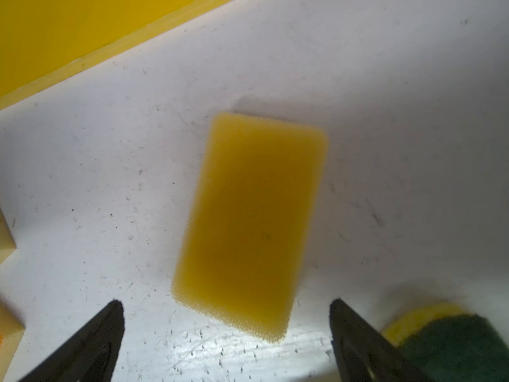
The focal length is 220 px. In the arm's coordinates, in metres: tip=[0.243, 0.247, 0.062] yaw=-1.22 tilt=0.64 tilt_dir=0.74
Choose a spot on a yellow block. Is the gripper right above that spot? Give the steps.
Yellow block: pixel (12, 46)
Where the gripper would land: (237, 290)
Error right in the picture ≈ -0.217 m
Error up in the picture ≈ 0.186 m
Picture right, in the arm's axes = (cos(yaw), sin(yaw)) = (cos(-1.22), sin(-1.22)) = (0.344, -0.939)
Picture up, in the arm's axes = (-sin(yaw), cos(yaw)) = (0.939, 0.344)
Move = error right · picture right + error up · picture up = -0.217 · (0.344, -0.939) + 0.186 · (0.939, 0.344) = (0.100, 0.268) m
Goal = tip + move = (0.243, 0.247) + (0.100, 0.268) = (0.343, 0.515) m
Length of the move = √(0.100² + 0.268²) = 0.286 m
Lined up (within 0.02 m)? 0.286 ≥ 0.02, so no
